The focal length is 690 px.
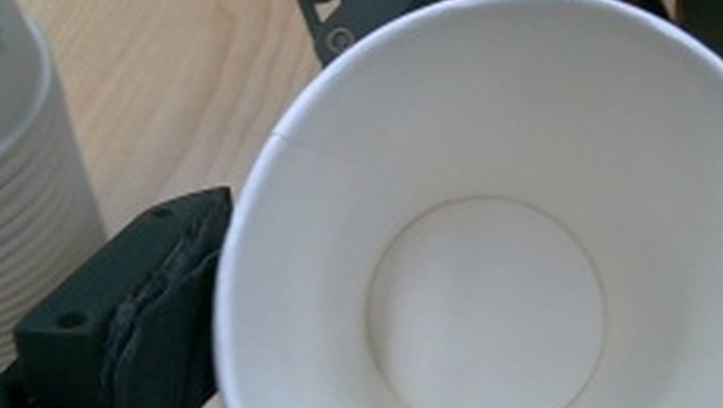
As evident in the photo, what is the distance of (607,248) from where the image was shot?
9.4cm

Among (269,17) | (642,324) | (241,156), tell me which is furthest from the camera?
(269,17)

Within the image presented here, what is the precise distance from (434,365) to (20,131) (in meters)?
0.11

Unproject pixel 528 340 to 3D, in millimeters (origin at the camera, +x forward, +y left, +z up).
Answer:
(99, -25, -20)

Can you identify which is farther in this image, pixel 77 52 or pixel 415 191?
pixel 77 52

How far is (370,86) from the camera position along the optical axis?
7.9 cm

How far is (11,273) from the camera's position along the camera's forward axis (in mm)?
180

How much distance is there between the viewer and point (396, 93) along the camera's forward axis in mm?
81

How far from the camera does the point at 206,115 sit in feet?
0.99

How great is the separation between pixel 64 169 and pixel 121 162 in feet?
0.34

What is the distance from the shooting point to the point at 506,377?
0.325 ft

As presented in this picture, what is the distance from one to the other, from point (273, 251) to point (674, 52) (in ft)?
0.16

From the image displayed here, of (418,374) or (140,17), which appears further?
(140,17)

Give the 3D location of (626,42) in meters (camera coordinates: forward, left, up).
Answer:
(0.072, -0.029, 0.018)

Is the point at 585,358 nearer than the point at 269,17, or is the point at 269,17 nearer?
the point at 585,358

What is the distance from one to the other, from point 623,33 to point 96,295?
61mm

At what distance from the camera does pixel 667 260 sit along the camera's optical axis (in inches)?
3.32

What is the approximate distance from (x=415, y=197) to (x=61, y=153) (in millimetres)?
117

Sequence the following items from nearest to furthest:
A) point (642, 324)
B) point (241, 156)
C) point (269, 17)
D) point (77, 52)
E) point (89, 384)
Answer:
point (89, 384)
point (642, 324)
point (241, 156)
point (77, 52)
point (269, 17)

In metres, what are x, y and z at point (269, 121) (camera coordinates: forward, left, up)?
(0.304, 0.039, 0.036)

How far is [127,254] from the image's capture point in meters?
0.08

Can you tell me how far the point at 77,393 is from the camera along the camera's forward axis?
67mm

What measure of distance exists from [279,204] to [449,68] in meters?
0.03
